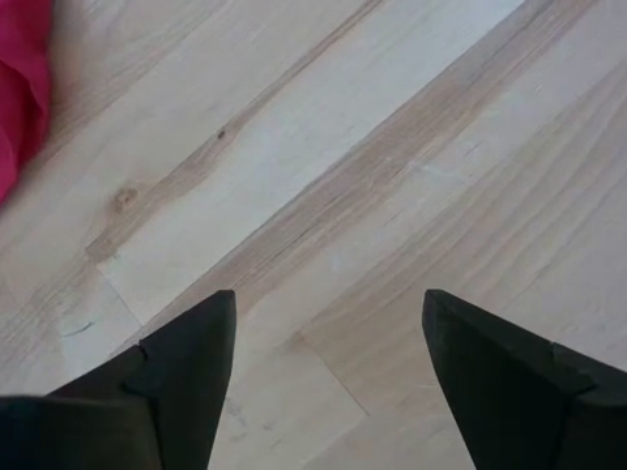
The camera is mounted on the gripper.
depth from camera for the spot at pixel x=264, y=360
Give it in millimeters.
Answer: 189 millimeters.
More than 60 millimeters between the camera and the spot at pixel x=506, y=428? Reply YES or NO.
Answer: YES.
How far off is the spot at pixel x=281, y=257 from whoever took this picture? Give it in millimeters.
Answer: 192 millimeters.
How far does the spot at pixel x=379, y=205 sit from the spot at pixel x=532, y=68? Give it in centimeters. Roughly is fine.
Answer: 9 centimeters.
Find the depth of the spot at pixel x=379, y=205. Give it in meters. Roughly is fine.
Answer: 0.19 meters.
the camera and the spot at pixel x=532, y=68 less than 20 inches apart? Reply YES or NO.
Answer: YES.
